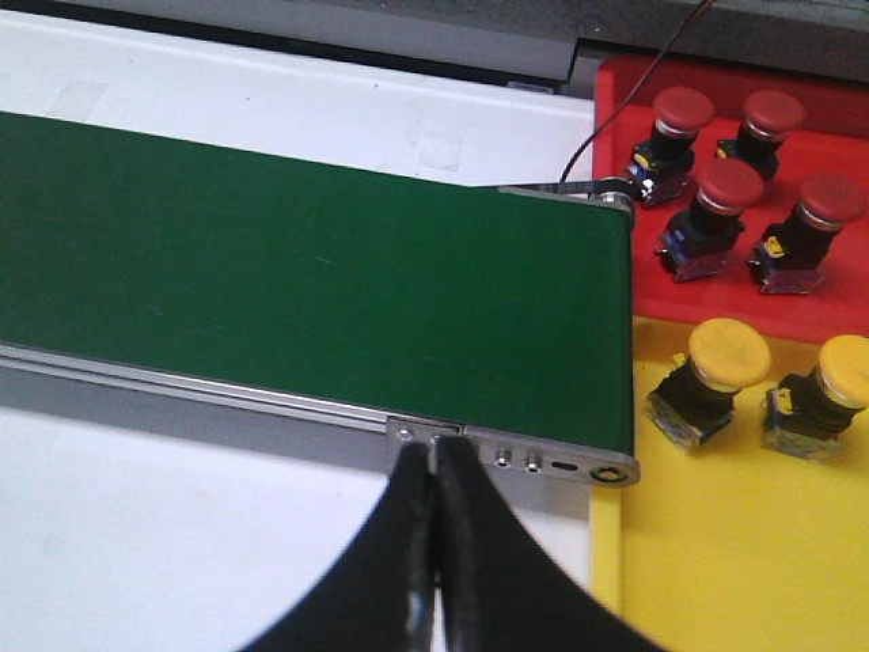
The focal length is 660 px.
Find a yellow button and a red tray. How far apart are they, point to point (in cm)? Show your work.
Yellow button: at (731, 359), depth ≈ 31.3 cm
Red tray: at (831, 143), depth ≈ 52.4 cm
Difference in the image plane ≈ 22.9 cm
Depth difference = 52.4 − 31.3 = 21.1 cm
Distance = √(difference in the image plane² + depth difference²) = √(22.9² + 21.1²) = 31.1 cm
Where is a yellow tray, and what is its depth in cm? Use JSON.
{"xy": [735, 549], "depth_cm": 33.4}
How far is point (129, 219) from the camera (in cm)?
35.5
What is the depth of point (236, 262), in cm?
34.3
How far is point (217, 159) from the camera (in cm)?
38.5
